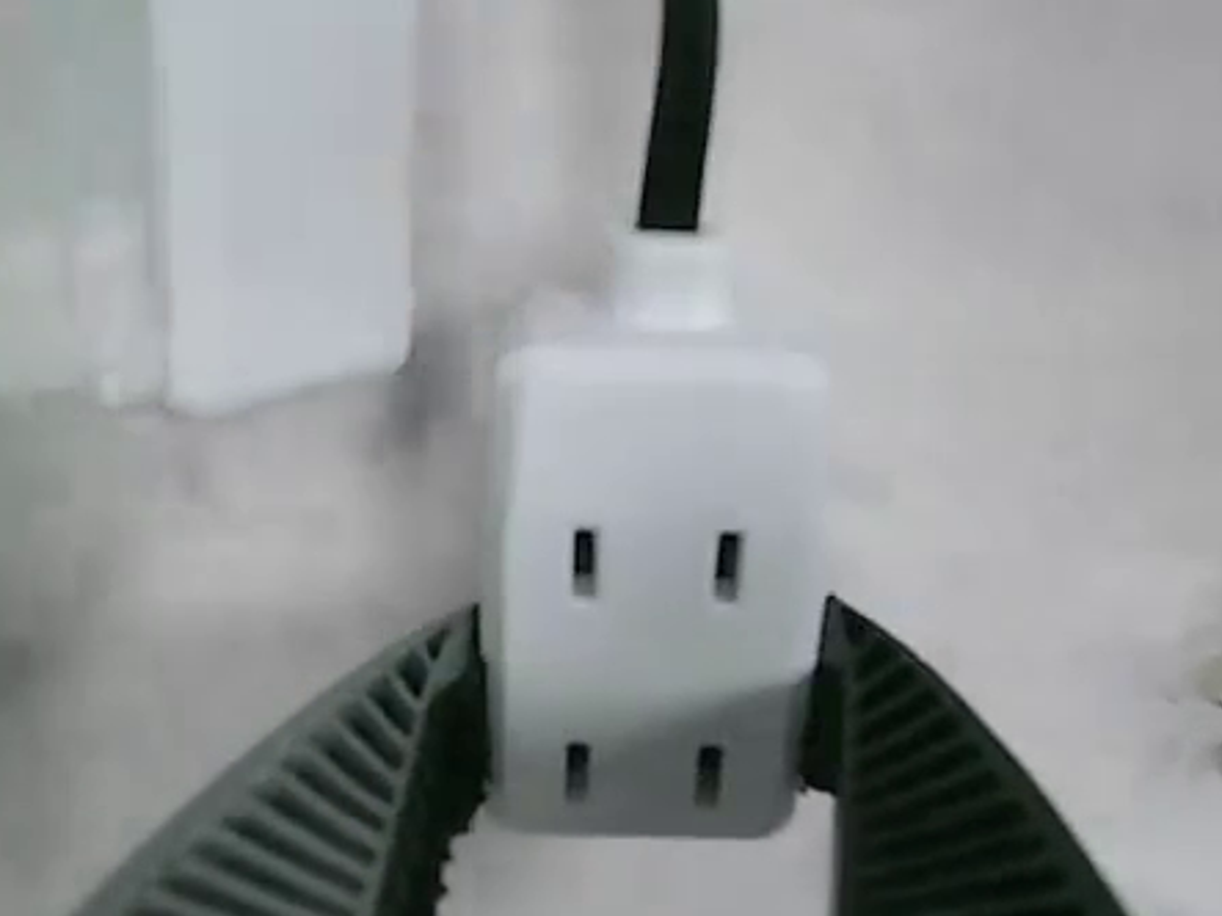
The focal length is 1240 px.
Input: How much is the width of the white plug at (655,583) in centimetres?
Output: 2.7
Input: The white plug at (655,583), length end to end in centimetres?
Output: 5.2
Input: Work out how far the white plug at (655,583) is from the camera's viewpoint. Answer in centimetres.
Output: 10.4
